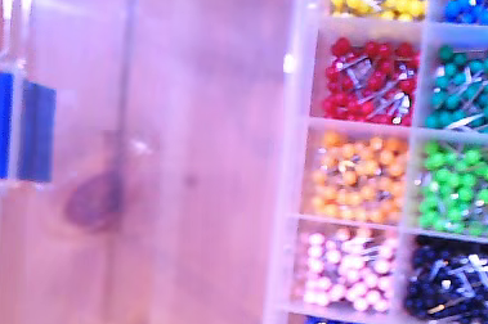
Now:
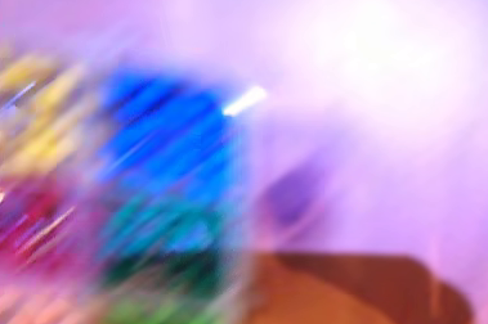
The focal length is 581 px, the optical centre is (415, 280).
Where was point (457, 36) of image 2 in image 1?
out of view
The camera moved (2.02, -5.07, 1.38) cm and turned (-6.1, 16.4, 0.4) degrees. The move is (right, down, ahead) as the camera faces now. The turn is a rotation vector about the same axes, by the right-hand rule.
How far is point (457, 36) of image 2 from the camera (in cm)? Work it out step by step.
Match in image 1: out of view, so can't triangulate
Estimated depth ≈ 13.5 cm
